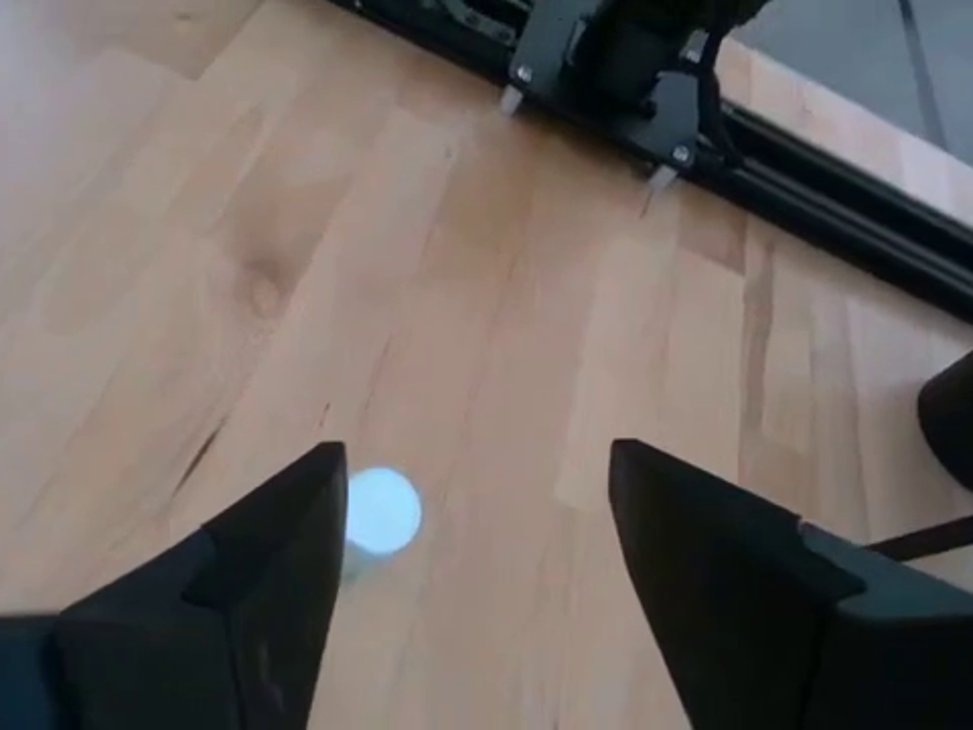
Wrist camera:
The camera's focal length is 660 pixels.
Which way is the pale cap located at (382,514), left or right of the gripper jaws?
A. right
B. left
B
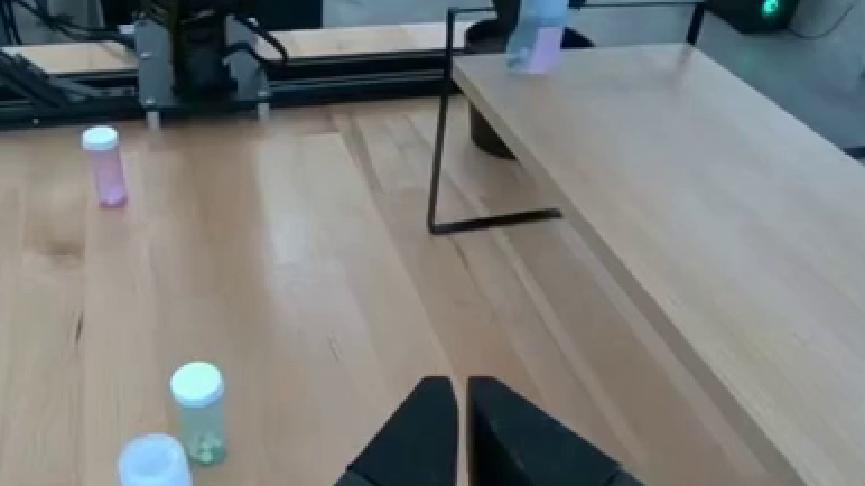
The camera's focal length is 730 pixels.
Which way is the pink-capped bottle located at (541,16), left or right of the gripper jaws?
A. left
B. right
B
